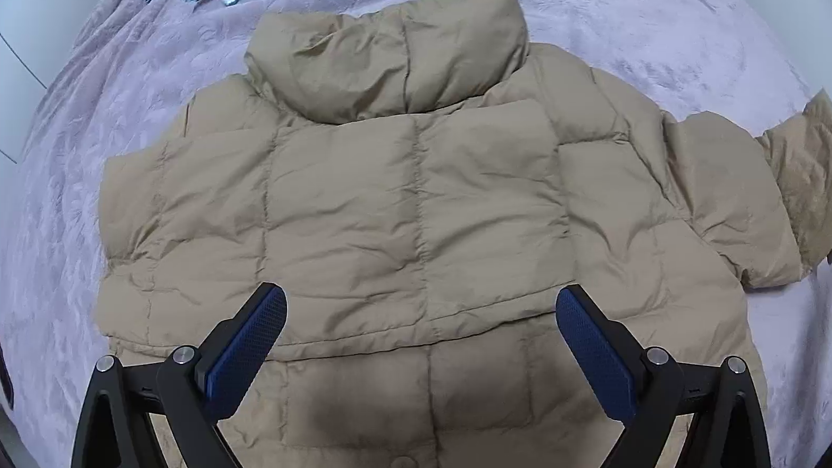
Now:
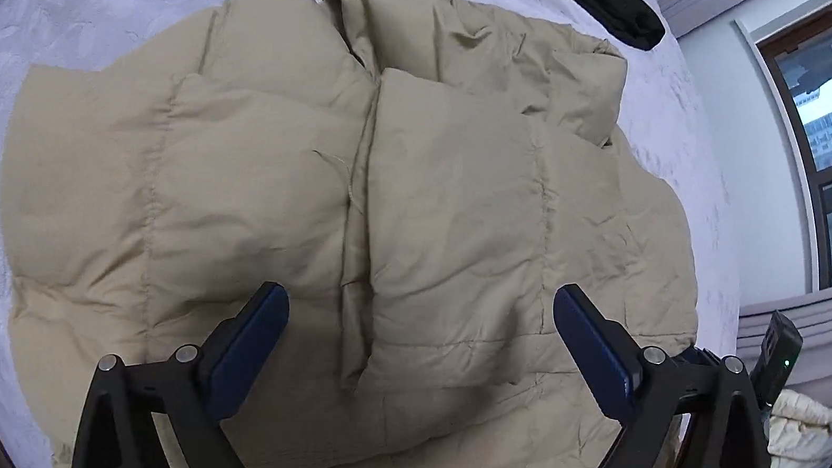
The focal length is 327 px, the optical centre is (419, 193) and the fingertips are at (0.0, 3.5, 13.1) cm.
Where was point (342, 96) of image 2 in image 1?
[249, 121]
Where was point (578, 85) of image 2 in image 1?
[437, 29]
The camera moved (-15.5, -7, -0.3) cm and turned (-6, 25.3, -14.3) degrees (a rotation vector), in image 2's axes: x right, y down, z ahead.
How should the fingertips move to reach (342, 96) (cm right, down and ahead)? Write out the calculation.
Match in image 1: (249, 121)
Lens distortion: too large to triangulate
Depth by eye ≈ 14.1 cm
Right of the camera ≈ -3.5 cm
Down from the camera ≈ -4.4 cm
From the fingertips = (right, down, depth) - fingertips = (-3.5, -4.4, 14.1) - (0.0, 3.5, 13.1) = (-3.5, -7.9, 1.0) cm
Between the fingers? no
